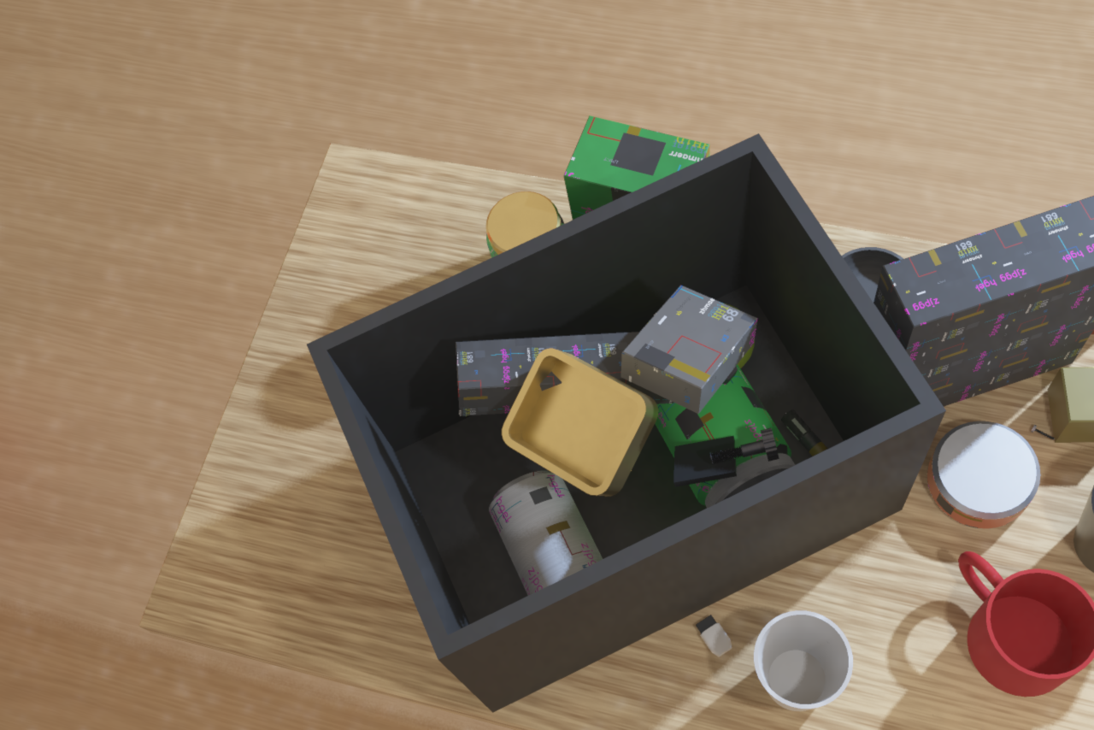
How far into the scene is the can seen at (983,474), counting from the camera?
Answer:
100.2 cm
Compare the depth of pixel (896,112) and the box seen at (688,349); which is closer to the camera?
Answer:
the box seen at (688,349)
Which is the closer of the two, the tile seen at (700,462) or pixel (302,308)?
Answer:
the tile seen at (700,462)
